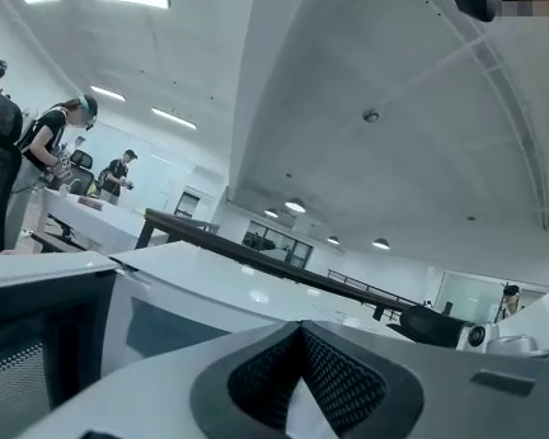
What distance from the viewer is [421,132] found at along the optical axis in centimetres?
201.5

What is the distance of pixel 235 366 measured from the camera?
0.196 ft

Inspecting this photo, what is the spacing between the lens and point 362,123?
2394 millimetres

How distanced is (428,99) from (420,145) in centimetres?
75.4

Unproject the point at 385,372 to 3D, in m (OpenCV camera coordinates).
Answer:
(0.037, 0.053, 0.048)

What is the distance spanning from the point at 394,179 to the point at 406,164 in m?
0.436

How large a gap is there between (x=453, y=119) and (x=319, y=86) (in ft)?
5.635

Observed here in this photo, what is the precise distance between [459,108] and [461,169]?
1096 millimetres

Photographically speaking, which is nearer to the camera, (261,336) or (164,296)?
(261,336)

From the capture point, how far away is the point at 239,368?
60 mm

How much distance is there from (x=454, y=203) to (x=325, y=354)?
4.225 metres

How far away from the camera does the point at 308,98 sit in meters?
2.379

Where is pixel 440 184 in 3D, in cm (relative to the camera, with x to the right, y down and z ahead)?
(280.6, -63.7, 256.8)

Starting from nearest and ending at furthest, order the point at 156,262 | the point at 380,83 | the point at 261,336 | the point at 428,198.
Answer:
the point at 261,336, the point at 156,262, the point at 380,83, the point at 428,198

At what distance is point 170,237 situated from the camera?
34.00 inches

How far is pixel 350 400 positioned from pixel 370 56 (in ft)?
8.278

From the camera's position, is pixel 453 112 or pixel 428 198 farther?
pixel 428 198

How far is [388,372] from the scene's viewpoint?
0.047 m

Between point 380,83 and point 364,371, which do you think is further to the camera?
point 380,83

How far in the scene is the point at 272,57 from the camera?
1.170m

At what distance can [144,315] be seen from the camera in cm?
17.5

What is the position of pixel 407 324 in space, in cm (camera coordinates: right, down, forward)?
(60.6, 48.7, 69.0)

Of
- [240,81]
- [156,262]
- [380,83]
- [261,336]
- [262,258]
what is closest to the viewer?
[261,336]
